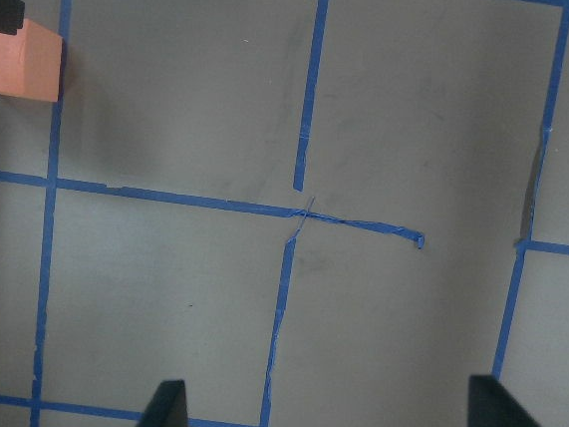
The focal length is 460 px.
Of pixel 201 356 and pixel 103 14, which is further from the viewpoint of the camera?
pixel 201 356

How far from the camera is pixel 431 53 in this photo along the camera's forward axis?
45.0 cm

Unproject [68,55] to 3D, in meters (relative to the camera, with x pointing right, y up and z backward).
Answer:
(-0.209, 0.153, -0.452)

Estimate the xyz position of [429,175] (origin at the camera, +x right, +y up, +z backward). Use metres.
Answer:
(0.146, 0.039, -0.464)

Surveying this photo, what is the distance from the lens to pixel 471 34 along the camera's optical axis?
1.469 ft

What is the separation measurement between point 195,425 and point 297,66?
1.279ft

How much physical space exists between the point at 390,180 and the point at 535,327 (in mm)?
222

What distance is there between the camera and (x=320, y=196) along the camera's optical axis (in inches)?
18.38

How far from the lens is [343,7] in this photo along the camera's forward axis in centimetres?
44.5

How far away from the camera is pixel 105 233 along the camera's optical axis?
18.56 inches

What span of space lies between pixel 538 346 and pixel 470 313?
83mm

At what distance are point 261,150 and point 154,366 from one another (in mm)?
254

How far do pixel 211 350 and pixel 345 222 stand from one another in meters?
0.194

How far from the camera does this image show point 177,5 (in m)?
0.445

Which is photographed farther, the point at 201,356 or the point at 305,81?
the point at 201,356

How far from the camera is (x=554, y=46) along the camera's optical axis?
449 mm

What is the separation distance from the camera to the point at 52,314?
1.579 ft

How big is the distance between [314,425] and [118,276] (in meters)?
0.262

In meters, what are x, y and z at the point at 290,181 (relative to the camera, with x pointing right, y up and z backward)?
(0.006, 0.032, -0.465)

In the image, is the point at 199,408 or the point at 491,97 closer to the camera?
the point at 491,97

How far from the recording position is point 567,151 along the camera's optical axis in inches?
18.15
